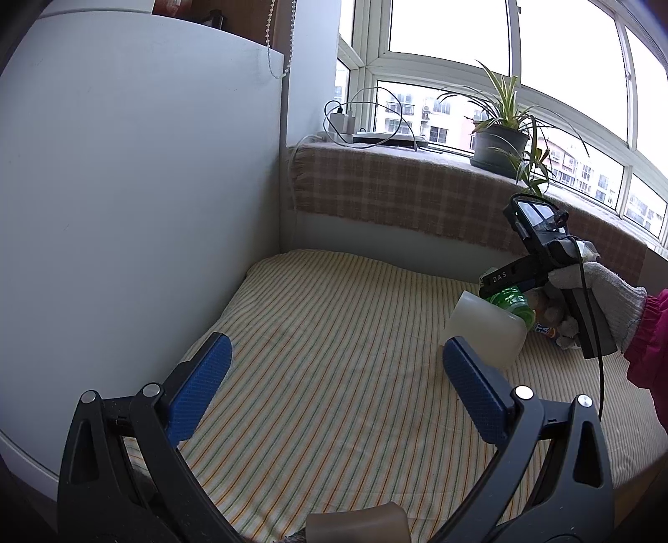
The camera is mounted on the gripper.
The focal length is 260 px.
> Depth to the point at (x=251, y=340), please. Measure in mm.
285
> Give me the direct distance from the striped cloth near (x=334, y=334) to the point at (x=268, y=153). Measure in mm.
347
> am i right that the striped cloth near (x=334, y=334) is further from camera than the cup near (x=484, y=334)
Yep
> Out of the point at (x=394, y=481) and the point at (x=268, y=153), which one is the farther away?
point at (x=268, y=153)
